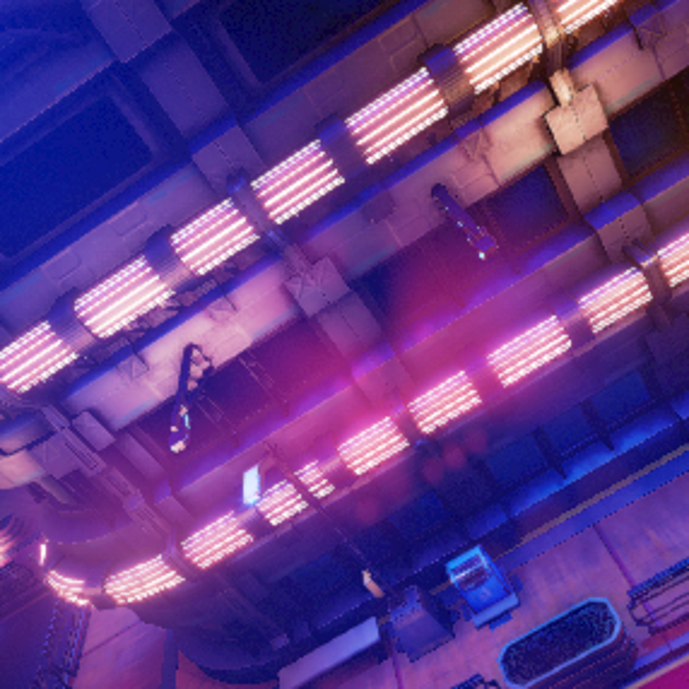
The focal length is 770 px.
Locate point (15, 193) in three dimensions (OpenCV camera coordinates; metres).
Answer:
(-5.17, -2.32, 12.96)

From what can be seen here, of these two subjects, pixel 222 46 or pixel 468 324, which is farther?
pixel 468 324

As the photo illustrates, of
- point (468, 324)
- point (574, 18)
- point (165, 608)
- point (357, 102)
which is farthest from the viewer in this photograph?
point (165, 608)

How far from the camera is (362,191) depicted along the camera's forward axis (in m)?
12.8

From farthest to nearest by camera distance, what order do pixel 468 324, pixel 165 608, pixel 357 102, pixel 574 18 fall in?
pixel 165 608, pixel 468 324, pixel 357 102, pixel 574 18

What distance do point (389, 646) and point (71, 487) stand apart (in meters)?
7.23

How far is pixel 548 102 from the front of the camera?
12.5 m

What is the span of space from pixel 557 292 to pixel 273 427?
19.0 feet

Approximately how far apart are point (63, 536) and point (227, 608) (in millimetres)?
3666

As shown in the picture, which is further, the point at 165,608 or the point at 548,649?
the point at 165,608

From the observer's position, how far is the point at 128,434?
1462 cm

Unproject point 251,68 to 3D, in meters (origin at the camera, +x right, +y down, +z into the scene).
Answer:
(-1.38, -4.22, 12.55)

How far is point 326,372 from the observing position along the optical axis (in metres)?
14.7

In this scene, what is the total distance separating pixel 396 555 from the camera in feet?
54.8

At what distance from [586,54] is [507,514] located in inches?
355

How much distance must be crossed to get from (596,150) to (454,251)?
2.97 meters

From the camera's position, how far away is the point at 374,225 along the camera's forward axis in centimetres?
1304

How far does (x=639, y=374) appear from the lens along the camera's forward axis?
1567 cm

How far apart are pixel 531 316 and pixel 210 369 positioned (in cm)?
577

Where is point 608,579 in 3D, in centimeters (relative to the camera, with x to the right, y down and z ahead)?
(509, 454, 1411)

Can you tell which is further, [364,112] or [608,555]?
[608,555]

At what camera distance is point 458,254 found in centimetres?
1416

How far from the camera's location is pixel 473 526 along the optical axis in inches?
636
